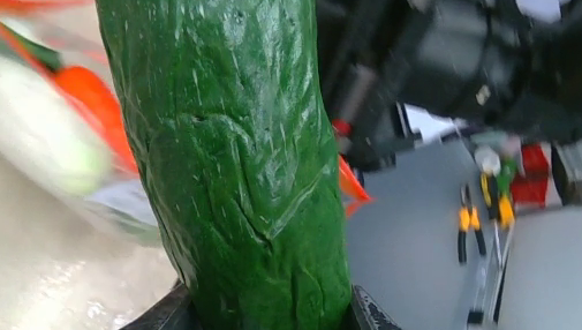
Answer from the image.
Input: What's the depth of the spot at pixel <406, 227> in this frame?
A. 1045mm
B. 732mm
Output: B
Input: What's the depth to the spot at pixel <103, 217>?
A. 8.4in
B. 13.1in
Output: B
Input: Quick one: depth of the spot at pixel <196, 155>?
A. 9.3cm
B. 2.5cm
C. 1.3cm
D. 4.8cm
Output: A
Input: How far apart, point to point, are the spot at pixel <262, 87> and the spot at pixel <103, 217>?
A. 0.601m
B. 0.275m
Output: B
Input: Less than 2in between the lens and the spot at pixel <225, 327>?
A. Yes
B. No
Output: B
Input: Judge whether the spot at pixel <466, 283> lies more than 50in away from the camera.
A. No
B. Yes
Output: A
